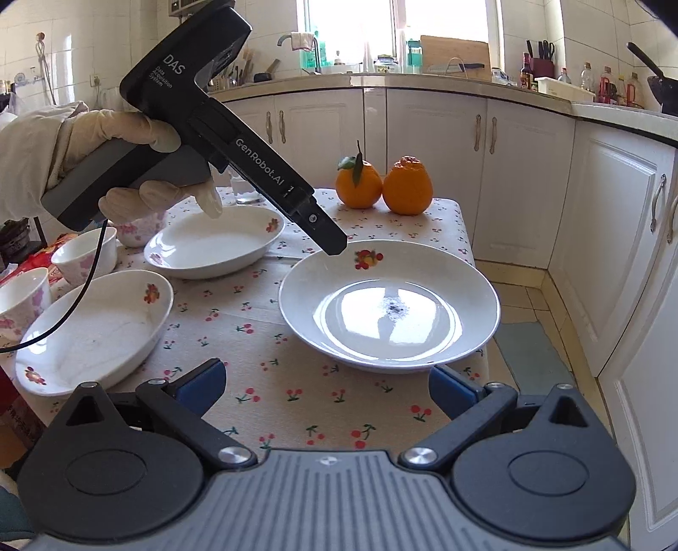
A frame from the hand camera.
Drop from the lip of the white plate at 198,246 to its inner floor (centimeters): 3.1
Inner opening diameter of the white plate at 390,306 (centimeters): 16.7
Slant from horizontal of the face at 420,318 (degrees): 0
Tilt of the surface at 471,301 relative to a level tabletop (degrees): 54
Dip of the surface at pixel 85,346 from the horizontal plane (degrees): 2
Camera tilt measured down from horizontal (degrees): 31
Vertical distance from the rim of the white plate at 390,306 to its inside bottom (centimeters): 2.9
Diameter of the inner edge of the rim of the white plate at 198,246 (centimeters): 16.9
